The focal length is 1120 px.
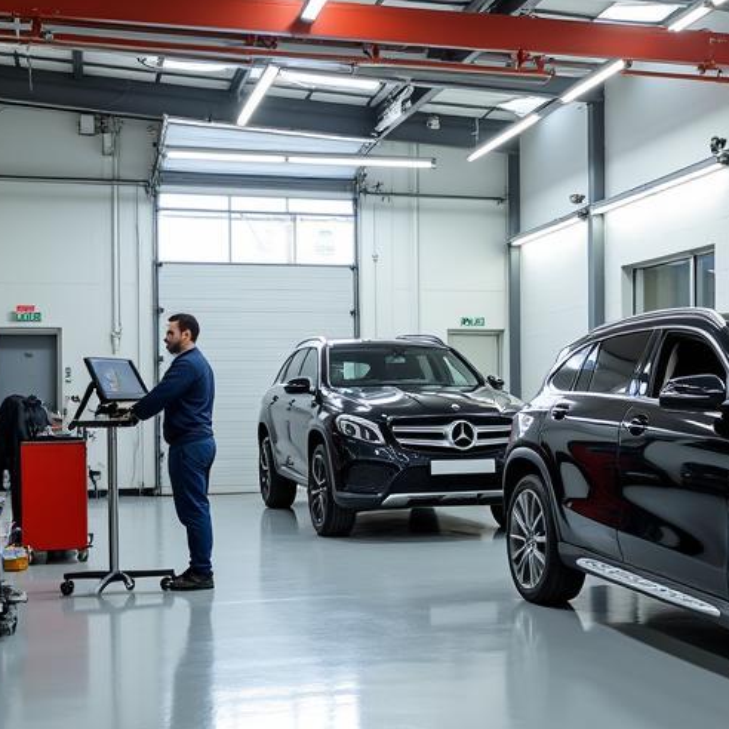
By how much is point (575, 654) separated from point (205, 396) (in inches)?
114

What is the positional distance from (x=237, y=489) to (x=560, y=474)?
10064 mm

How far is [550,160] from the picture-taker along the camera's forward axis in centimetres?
1547

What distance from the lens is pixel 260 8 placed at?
9658 millimetres

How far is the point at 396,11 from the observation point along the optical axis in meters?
10.0

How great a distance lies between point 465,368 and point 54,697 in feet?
19.9

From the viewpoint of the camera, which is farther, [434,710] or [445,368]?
[445,368]

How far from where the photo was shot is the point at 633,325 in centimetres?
535

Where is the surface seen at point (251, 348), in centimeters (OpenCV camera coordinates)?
(-156, -20, 1559)

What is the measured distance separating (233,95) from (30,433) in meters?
6.63

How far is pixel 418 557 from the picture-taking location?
7.99 m

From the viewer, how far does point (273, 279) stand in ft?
51.7

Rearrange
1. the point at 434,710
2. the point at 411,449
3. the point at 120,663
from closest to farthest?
the point at 434,710, the point at 120,663, the point at 411,449

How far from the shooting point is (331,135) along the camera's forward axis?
14796 millimetres

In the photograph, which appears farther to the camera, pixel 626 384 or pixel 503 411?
pixel 503 411

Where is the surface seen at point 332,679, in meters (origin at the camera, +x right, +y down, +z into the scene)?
(-0.13, 1.31, 4.58)

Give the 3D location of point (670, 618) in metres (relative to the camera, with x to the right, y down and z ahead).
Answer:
(1.57, 1.30, 5.66)

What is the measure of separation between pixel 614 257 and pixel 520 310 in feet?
9.76

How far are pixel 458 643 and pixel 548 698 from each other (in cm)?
103

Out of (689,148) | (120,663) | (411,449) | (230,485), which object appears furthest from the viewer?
(230,485)

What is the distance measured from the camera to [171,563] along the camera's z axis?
7981mm

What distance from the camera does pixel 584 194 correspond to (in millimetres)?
14288

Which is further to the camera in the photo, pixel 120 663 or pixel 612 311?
pixel 612 311
